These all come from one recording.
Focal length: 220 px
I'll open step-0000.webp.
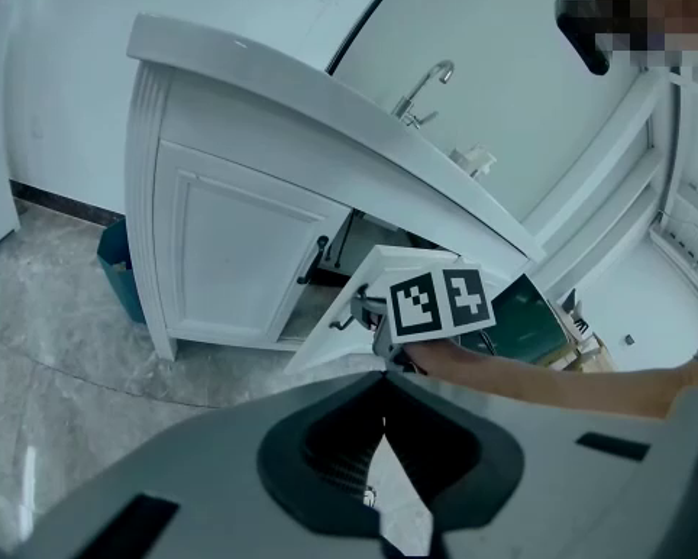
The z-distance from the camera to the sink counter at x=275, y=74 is 164 mm.
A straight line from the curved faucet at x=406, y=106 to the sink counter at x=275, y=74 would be 562 mm long.
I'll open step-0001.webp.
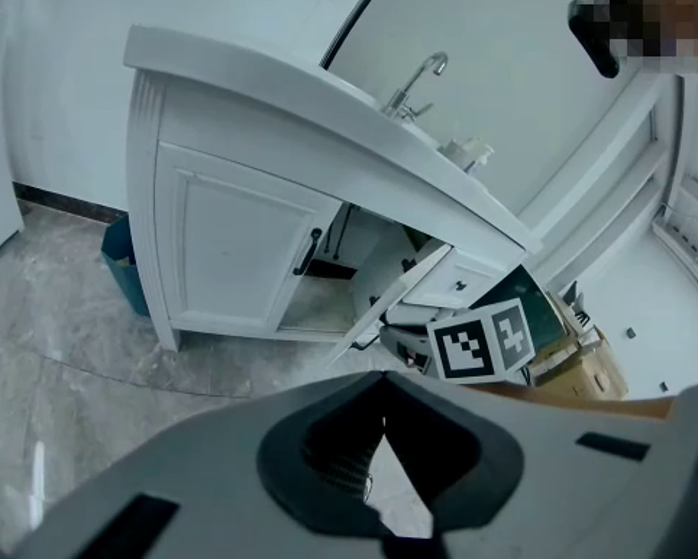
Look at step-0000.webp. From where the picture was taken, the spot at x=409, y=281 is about 201 mm away.
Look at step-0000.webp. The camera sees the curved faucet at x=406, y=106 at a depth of 546 mm.
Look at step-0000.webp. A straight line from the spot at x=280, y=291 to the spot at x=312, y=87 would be 370 mm long.
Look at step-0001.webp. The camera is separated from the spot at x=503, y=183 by 1066 mm.
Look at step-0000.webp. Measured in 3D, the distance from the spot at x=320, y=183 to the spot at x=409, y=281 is 196 mm.
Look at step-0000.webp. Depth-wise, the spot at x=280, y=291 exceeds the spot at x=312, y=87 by 278 mm.
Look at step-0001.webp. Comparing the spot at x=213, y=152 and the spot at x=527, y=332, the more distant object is the spot at x=213, y=152.
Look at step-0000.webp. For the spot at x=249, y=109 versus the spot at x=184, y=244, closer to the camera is the spot at x=249, y=109.
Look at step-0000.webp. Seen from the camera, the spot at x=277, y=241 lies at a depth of 363 mm.
